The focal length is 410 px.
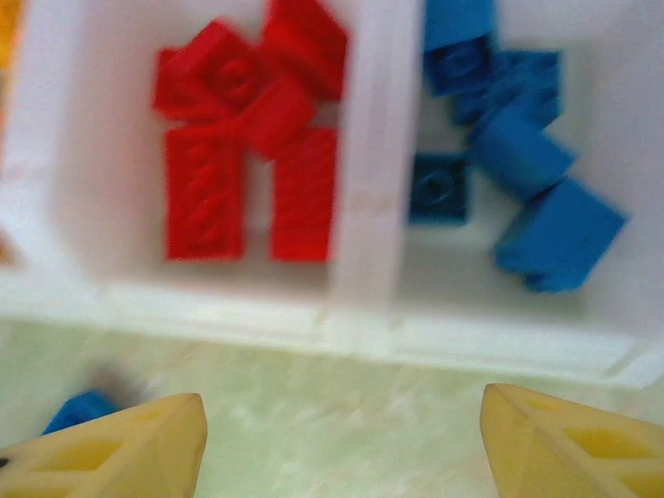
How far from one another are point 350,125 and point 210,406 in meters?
0.157

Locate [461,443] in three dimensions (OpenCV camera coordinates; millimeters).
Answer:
(62, 95, 196)

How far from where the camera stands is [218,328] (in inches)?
6.82

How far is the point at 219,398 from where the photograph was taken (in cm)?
20.5

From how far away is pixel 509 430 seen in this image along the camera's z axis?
3.09 inches

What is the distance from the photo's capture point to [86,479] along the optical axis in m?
0.058

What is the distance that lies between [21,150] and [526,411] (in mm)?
173

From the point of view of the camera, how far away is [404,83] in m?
0.133

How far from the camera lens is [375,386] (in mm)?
201

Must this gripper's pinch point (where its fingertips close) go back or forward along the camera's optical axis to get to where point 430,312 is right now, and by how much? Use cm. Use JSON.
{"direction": "forward", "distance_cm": 6.7}

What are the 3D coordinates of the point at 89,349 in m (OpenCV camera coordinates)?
(-0.130, 0.053, 0.212)

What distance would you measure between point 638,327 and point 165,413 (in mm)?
171

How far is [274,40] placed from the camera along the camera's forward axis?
0.542 feet

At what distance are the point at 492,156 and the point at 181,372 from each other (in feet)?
0.615

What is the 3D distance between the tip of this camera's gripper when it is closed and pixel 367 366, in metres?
0.113

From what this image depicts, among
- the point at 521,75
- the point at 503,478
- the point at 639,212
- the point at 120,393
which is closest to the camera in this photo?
the point at 503,478

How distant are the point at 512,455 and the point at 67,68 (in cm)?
17.9

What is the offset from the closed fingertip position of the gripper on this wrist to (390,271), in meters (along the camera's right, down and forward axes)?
(0.016, -0.029, 0.040)

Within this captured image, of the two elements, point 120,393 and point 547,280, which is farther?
point 120,393

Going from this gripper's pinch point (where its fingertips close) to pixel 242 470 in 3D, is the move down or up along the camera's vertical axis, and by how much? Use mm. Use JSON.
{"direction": "down", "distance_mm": 74}

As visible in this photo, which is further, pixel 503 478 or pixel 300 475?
pixel 300 475

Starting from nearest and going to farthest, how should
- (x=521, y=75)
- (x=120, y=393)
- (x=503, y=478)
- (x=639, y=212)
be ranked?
(x=503, y=478), (x=639, y=212), (x=521, y=75), (x=120, y=393)

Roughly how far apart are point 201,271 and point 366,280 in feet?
0.351

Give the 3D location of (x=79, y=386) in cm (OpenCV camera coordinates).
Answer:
(-13.5, 7.2, 21.1)

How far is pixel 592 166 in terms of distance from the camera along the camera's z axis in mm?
200

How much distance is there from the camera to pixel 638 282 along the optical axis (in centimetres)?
16.1

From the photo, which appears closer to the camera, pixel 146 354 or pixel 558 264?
pixel 558 264
